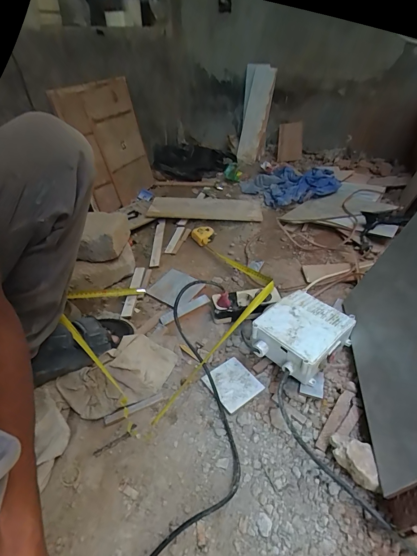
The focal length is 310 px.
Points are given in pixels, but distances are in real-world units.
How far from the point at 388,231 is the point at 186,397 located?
78.3 cm

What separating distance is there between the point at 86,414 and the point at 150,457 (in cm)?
13.9

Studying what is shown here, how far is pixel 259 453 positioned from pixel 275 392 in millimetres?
110

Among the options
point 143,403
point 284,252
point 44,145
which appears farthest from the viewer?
point 284,252

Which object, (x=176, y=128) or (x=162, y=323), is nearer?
(x=162, y=323)

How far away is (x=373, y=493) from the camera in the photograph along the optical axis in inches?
16.86

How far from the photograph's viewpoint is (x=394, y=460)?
1.351 ft

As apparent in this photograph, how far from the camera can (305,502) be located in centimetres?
43.7

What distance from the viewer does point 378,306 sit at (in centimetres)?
60.5

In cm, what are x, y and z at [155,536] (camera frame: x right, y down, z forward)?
(-7.0, 34.6, 41.8)

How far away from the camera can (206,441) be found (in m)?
0.507

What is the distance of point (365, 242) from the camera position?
0.905 m

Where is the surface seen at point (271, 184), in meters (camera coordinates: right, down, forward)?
(0.252, -0.378, 1.260)

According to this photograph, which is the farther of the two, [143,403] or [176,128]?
[176,128]

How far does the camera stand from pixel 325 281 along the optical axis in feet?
2.643

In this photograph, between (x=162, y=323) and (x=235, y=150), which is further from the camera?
(x=235, y=150)

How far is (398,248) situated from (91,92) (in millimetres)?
1013

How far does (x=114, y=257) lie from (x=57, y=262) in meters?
0.340

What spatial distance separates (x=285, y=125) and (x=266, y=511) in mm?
1491

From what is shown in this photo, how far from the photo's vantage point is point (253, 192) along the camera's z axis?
1317mm

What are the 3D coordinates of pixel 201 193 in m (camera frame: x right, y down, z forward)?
(-0.029, -0.349, 1.286)

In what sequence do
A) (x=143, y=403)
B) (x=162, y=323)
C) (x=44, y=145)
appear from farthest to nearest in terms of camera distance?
(x=162, y=323) → (x=143, y=403) → (x=44, y=145)

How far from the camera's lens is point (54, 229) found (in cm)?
41.1
